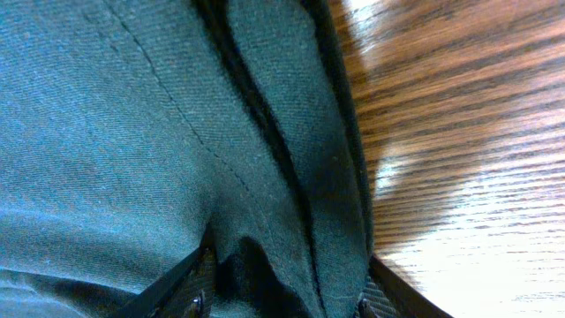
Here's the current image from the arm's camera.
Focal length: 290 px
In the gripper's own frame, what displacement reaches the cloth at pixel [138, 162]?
0.044 m to the left, 0.033 m up and 0.007 m forward
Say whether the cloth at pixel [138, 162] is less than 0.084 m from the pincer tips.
yes
